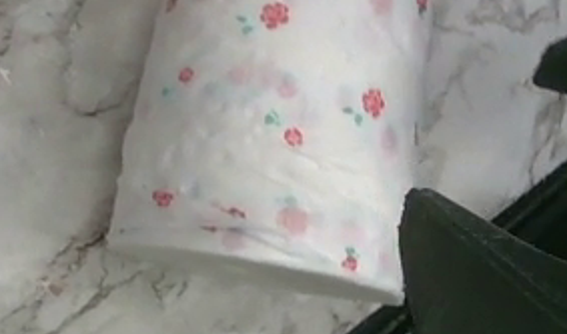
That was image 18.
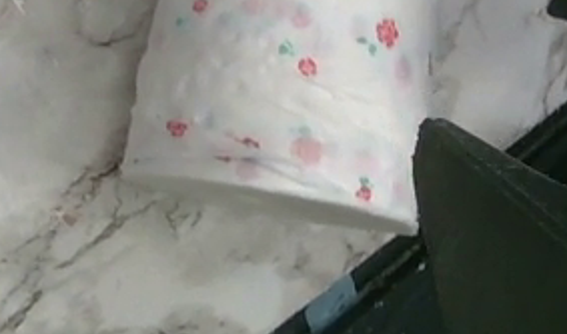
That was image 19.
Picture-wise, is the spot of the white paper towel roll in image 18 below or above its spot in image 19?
below
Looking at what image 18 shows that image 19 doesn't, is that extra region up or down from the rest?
up
